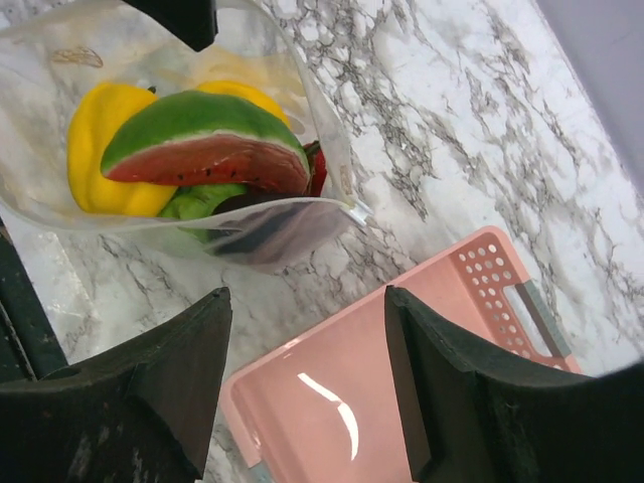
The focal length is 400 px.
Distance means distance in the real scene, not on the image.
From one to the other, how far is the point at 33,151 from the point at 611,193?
2.253 feet

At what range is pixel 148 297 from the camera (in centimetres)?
36.4

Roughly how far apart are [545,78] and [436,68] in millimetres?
173

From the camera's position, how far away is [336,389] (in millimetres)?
390

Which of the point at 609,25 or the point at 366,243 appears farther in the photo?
the point at 609,25

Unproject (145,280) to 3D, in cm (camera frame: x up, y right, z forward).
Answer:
(-3.3, -16.8, 36.6)

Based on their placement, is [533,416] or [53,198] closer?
[533,416]

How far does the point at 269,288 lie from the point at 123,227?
183 millimetres

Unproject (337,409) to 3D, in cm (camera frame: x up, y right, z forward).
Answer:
(-16.2, 1.2, 38.7)

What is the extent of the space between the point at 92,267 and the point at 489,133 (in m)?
0.474

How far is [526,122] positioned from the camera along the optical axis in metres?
0.519

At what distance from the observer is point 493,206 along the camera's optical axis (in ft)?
1.577

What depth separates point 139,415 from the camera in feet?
0.242

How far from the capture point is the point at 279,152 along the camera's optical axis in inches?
9.89

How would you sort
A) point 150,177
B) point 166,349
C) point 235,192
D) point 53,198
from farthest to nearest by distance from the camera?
point 53,198
point 235,192
point 150,177
point 166,349

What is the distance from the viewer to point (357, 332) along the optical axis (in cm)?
40.6

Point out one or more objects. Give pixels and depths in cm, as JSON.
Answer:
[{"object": "yellow pepper", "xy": [87, 151], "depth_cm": 24.5}, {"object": "watermelon slice", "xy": [206, 151], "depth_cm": 22.6}, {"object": "pink perforated basket", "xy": [332, 403], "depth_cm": 38.7}]

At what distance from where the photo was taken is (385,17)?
491 mm
